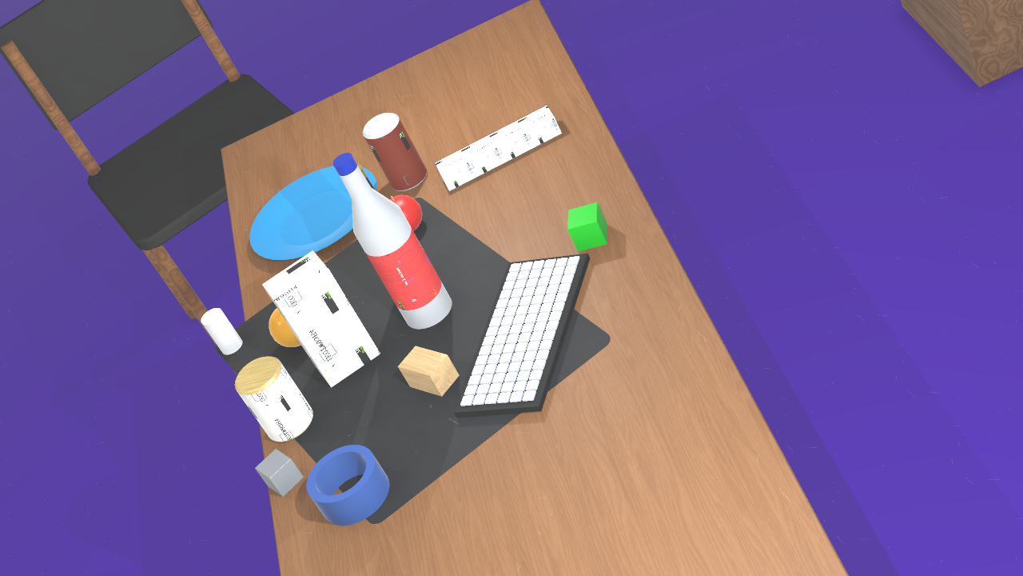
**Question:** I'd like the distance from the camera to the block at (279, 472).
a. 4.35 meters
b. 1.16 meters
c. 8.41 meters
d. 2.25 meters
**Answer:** d

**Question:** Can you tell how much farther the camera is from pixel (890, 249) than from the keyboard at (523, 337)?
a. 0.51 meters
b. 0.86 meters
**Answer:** b

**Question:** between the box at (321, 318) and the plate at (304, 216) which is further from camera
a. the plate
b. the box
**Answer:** a

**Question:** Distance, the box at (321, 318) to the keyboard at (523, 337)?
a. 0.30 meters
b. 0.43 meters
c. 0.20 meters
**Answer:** a

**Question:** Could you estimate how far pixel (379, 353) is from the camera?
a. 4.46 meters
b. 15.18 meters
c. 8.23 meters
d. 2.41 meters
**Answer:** d

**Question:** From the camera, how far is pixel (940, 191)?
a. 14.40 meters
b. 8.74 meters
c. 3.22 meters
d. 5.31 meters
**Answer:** c

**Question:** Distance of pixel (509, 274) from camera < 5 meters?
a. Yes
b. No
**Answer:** a

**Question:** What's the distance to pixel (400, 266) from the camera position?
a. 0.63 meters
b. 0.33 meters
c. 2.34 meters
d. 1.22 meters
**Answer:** c

